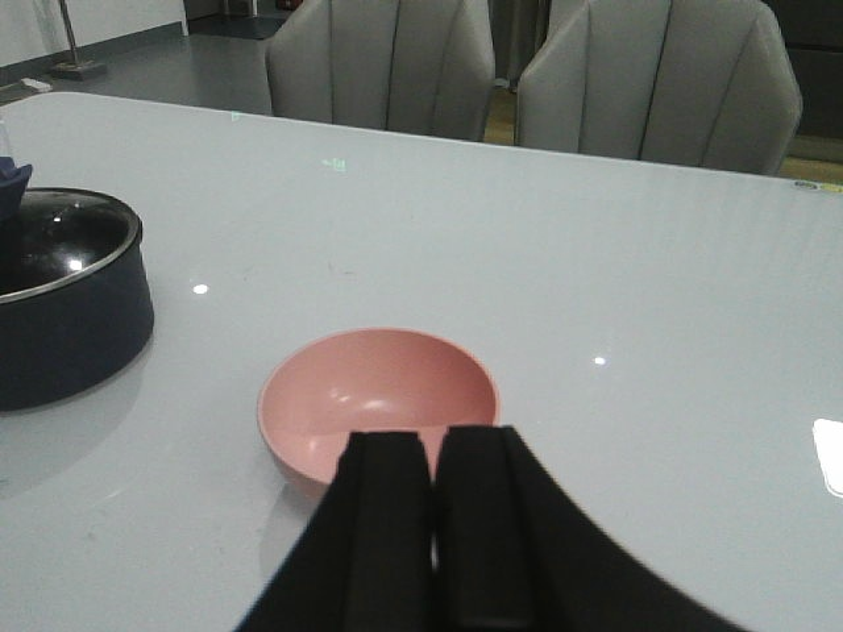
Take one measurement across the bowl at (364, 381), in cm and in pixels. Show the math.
Physical size ≈ 13.3 cm
Edge pixels: (258, 422), (494, 385)
Apparent size = √((494 - 258)² + (422 - 385)²) = 239 px
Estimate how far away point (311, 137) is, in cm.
89.2
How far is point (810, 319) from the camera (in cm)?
54.1
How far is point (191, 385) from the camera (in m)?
0.452
